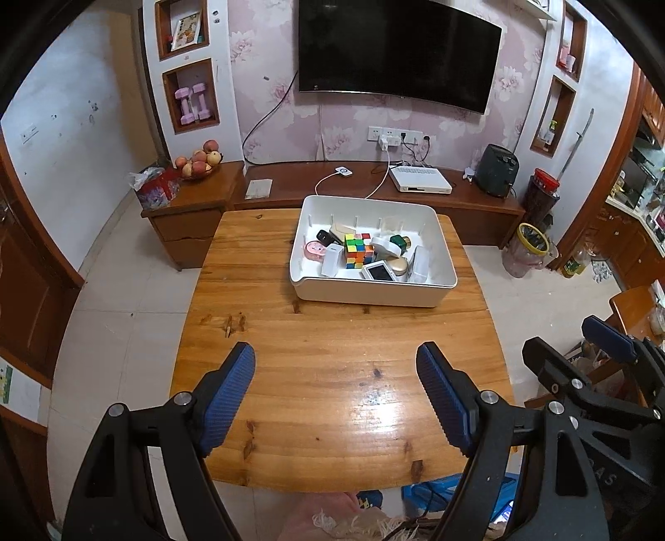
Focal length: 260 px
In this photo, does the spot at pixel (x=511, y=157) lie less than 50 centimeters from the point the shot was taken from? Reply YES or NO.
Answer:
NO
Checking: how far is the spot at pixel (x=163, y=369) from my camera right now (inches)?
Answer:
38.2 inches
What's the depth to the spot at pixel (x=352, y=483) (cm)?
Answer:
29.7 centimeters
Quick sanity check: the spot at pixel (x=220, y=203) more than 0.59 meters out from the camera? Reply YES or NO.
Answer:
YES
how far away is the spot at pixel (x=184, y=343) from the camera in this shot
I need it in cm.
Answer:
42.3 centimeters
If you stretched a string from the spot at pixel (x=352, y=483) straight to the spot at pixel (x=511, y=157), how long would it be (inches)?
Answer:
67.3 inches
